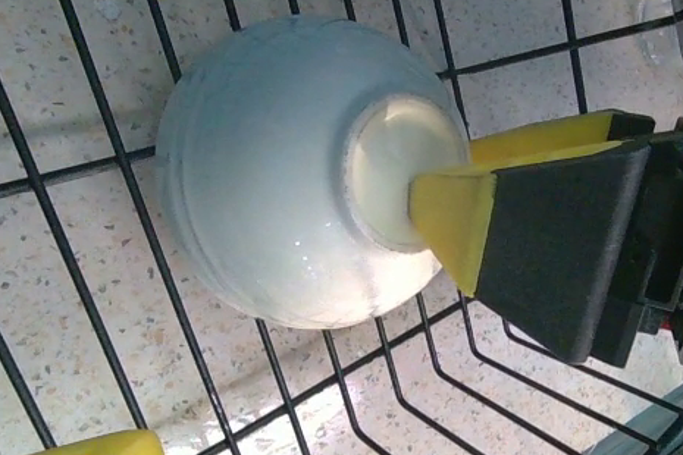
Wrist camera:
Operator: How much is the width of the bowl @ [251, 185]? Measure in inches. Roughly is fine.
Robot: 3 inches.
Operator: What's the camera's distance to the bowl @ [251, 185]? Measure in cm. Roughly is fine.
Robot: 16 centimetres.
